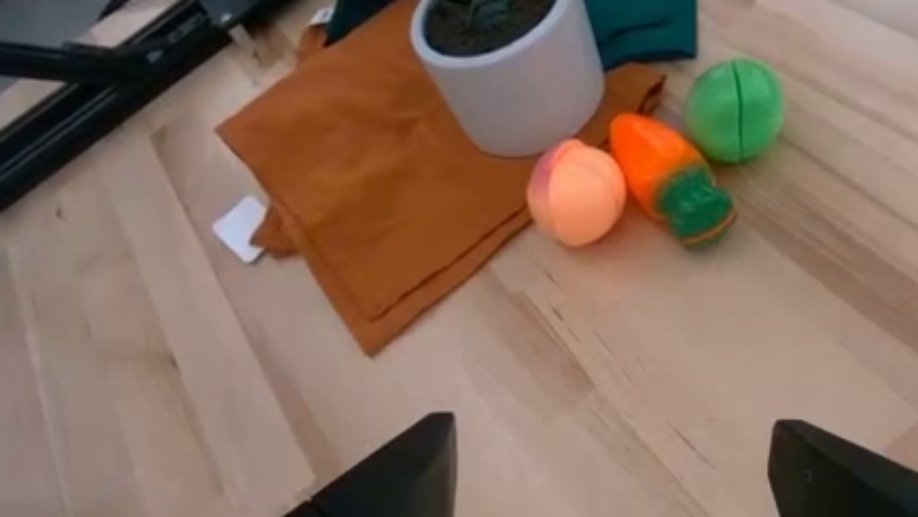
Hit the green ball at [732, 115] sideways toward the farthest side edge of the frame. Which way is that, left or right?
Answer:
left
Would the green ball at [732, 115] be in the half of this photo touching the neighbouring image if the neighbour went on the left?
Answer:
no
